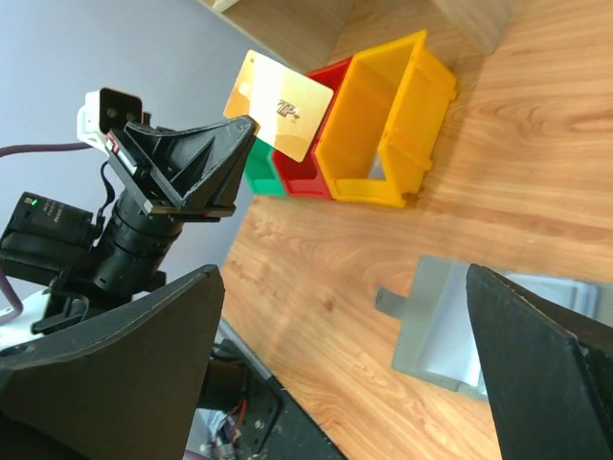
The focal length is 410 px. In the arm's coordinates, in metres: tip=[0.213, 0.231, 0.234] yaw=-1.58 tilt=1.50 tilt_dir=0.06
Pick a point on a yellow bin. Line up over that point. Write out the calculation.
Yellow bin: pixel (366, 134)
Spot straight below the gripper: (574, 380)
Error right in the image ≈ -0.148 m
Error up in the image ≈ 0.325 m
Image right, in the arm's axes = (cos(yaw), sin(yaw)) = (cos(-1.58), sin(-1.58)) = (-0.009, -1.000)
Image up, in the arm's axes = (-sin(yaw), cos(yaw)) = (1.000, -0.009)
Move = error right × image right + error up × image up = -0.148 × (-0.009, -1.000) + 0.325 × (1.000, -0.009) = (0.326, 0.145) m
New position = tip + move = (0.213, 0.231) + (0.326, 0.145) = (0.539, 0.376) m
Distance to move = √(0.326² + 0.145²) = 0.357 m
Lined up to begin with (within 0.02 m)? 0.357 ≥ 0.02, so no
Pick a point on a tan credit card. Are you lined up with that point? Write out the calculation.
Tan credit card: pixel (278, 96)
Spot straight below the gripper: (574, 380)
Error right in the image ≈ -0.071 m
Error up in the image ≈ 0.175 m
Image right, in the arm's axes = (cos(yaw), sin(yaw)) = (cos(-1.58), sin(-1.58)) = (-0.009, -1.000)
Image up, in the arm's axes = (-sin(yaw), cos(yaw)) = (1.000, -0.009)
Move = error right × image right + error up × image up = -0.071 × (-0.009, -1.000) + 0.175 × (1.000, -0.009) = (0.176, 0.069) m
New position = tip + move = (0.213, 0.231) + (0.176, 0.069) = (0.389, 0.300) m
Distance to move = √(0.176² + 0.069²) = 0.189 m
Lined up (within 0.02 m)? 0.189 ≥ 0.02, so no
